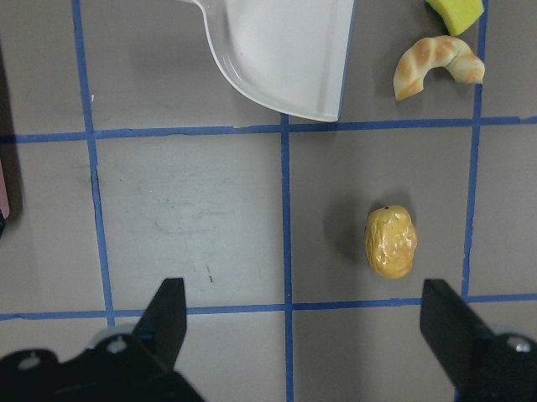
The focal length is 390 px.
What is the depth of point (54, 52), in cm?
47.2
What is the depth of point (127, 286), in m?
0.500
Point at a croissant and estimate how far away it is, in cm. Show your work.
Position in the image: (448, 52)
Edges: (395, 72), (475, 56)
Apparent span = √((475 - 395)² + (72 - 56)²) = 82 px
True span ≈ 8.6 cm
Depth = focal length · true span / apparent span = 390 · 8.6 / 82 = 40.9 cm
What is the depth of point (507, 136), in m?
0.500
